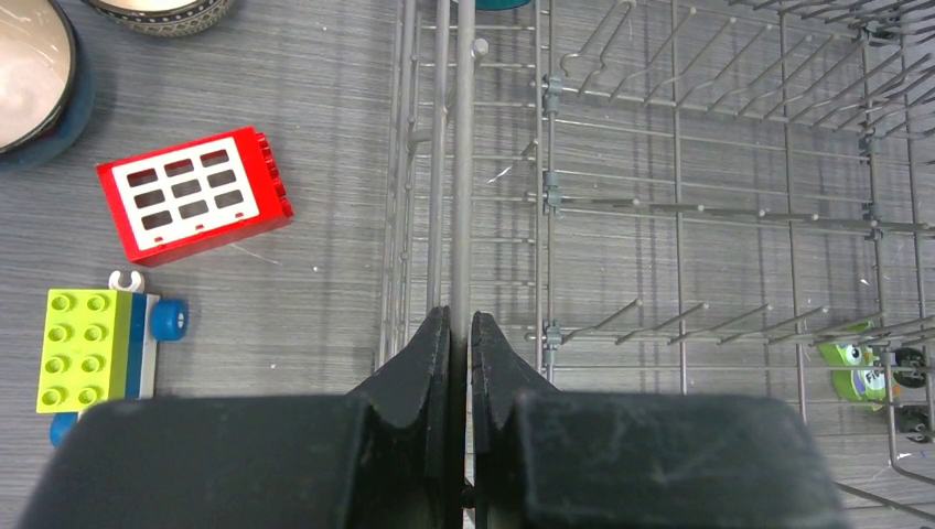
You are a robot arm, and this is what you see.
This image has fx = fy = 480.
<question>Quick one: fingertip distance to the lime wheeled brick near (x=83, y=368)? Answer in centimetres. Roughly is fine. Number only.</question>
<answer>22</answer>
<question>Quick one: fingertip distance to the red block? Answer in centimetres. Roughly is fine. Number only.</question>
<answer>23</answer>
